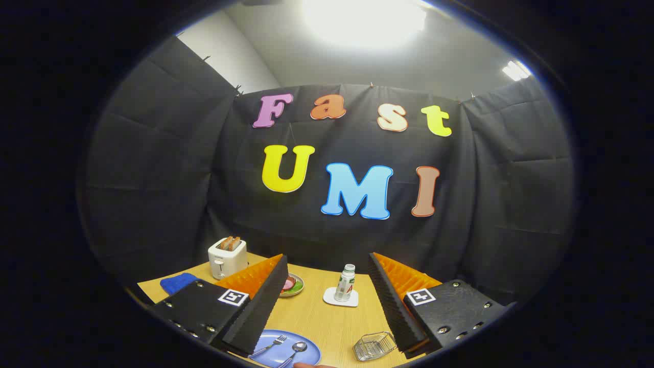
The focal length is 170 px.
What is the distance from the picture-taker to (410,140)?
0.743 metres

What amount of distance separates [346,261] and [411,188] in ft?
1.683

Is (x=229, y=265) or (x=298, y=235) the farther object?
(x=298, y=235)

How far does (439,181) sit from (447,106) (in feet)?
1.882

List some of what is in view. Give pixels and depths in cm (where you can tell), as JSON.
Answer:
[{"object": "blue plate", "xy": [287, 345]}, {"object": "wire cutlery holder", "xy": [374, 346]}, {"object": "blue cloth", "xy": [177, 282]}, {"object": "wooden table", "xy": [327, 317]}, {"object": "white coaster", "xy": [330, 296], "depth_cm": 48.2}, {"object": "white toaster", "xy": [227, 257], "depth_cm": 45.3}]

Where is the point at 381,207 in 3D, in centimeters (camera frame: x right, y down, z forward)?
(23.1, 8.7, 74.3)

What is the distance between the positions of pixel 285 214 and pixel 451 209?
851 millimetres

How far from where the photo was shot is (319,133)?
80.2cm

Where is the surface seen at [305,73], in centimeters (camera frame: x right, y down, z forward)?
(-31.1, -160.6, 152.0)

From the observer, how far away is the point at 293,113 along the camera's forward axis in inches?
32.56

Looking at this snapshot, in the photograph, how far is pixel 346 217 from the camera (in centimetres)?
76.4

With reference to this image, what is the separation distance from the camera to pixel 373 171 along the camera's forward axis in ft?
2.472

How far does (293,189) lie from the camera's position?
0.800m

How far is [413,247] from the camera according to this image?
0.718 meters

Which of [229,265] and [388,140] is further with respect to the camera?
[388,140]

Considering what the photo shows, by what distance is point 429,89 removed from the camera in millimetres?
1281

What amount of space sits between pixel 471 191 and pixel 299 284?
38.70 inches

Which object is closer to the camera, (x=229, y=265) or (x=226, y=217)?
(x=229, y=265)
